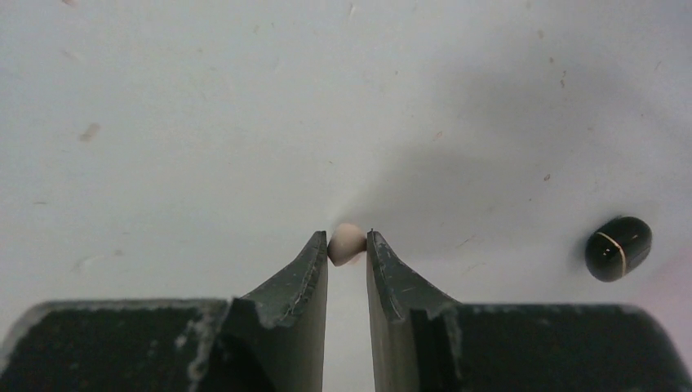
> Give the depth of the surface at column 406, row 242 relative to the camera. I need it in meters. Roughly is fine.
0.19 meters
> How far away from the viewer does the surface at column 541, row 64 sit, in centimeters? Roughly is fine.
15 centimeters
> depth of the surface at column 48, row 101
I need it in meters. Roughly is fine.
0.10 meters
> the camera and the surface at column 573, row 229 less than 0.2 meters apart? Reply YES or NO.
NO
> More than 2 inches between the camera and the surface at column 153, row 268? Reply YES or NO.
YES
